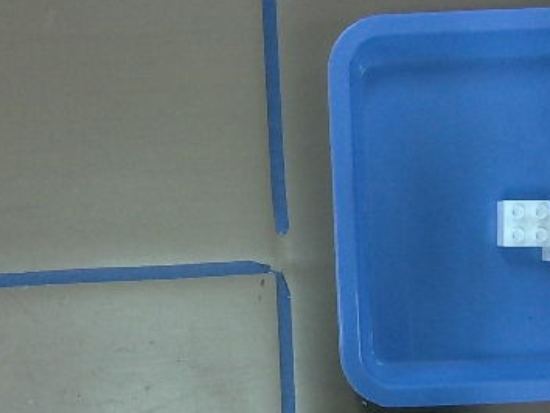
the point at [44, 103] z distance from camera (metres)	0.536
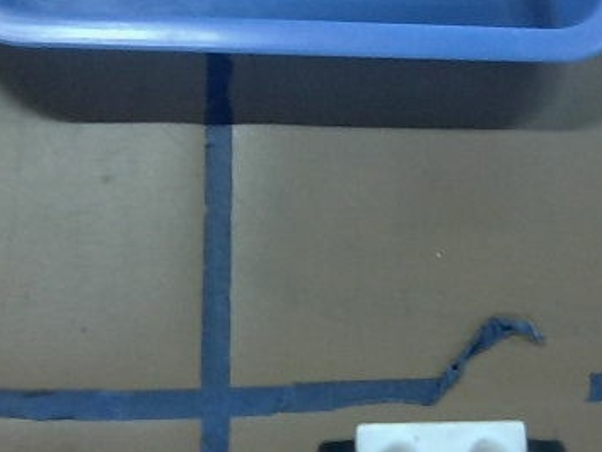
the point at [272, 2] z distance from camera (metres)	0.327
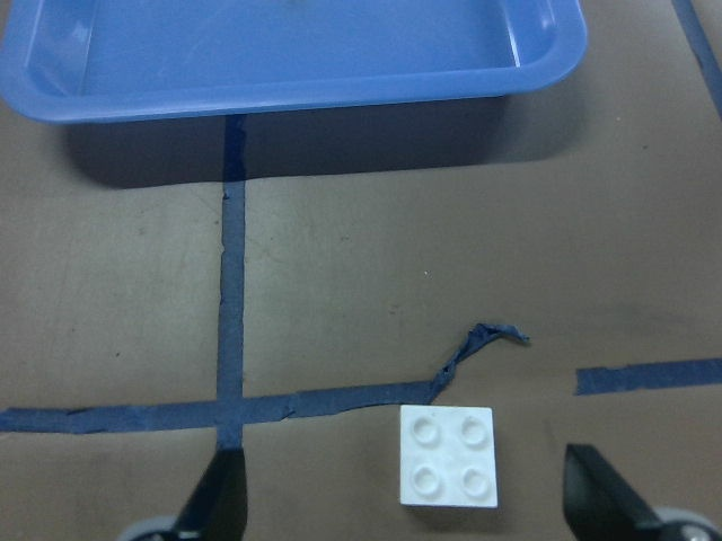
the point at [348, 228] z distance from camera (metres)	0.232
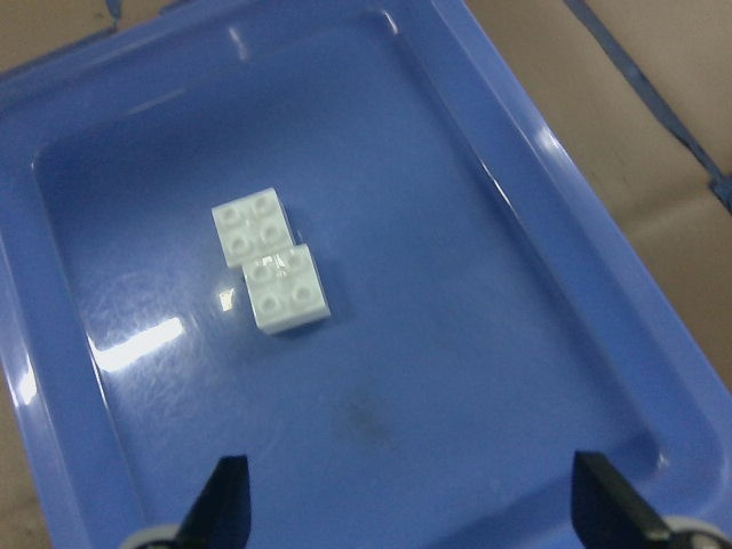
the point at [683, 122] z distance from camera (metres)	0.278
